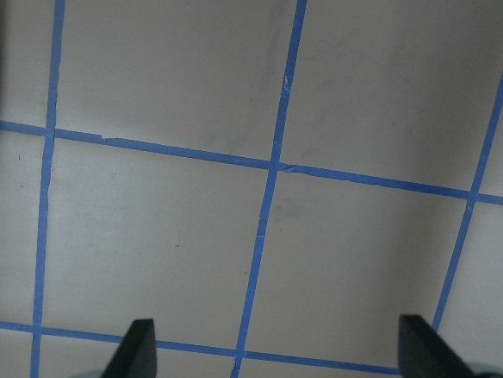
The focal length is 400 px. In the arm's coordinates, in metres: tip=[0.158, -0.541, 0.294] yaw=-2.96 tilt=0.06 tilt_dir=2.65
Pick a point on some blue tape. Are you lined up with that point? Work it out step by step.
Blue tape: pixel (499, 98)
Where the gripper would land: (243, 193)
Offset right in the picture ≈ 0.293 m
Offset up in the picture ≈ 0.102 m
Picture right, in the arm's axes = (cos(yaw), sin(yaw)) = (cos(-2.96), sin(-2.96)) = (-0.984, -0.181)
Picture up, in the arm's axes = (-sin(yaw), cos(yaw)) = (0.181, -0.984)
Move = offset right × picture right + offset up × picture up = 0.293 × (-0.984, -0.181) + 0.102 × (0.181, -0.984) = (-0.270, -0.153) m
New position = tip + move = (0.158, -0.541) + (-0.270, -0.153) = (-0.112, -0.694) m
Distance to move = √((-0.270)² + (-0.153)²) = 0.310 m
Lined up (within 0.02 m)? 0.310 ≥ 0.02, so no
